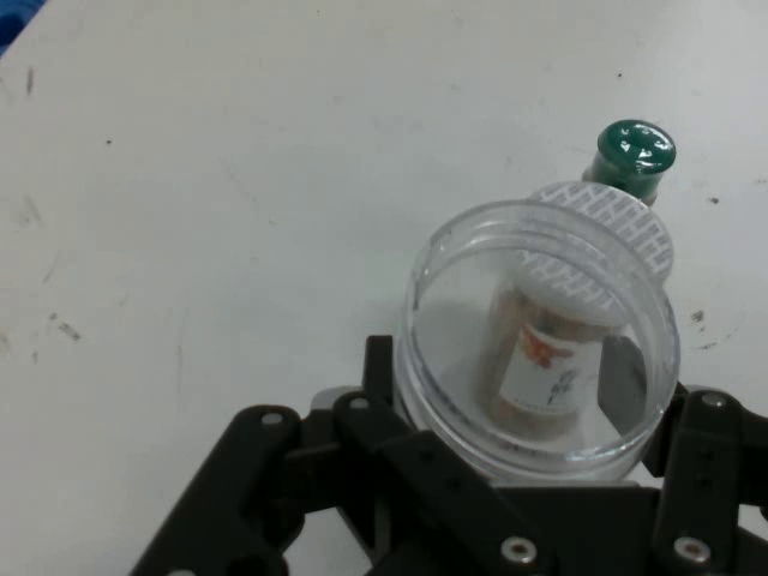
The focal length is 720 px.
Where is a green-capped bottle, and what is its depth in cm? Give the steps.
Position in the image: (635, 147)
Edge pixels: (598, 143), (666, 171)
Size in pixels = sqrt((666 - 598)**2 + (171 - 143)**2) = 74 px
True size ~ 3.3 cm
Depth = focal length * true size / size in pixels = 720 * 3.3 / 74 = 32.1 cm
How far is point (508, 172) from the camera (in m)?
0.472
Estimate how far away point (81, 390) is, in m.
0.367
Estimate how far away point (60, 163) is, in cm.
46.4
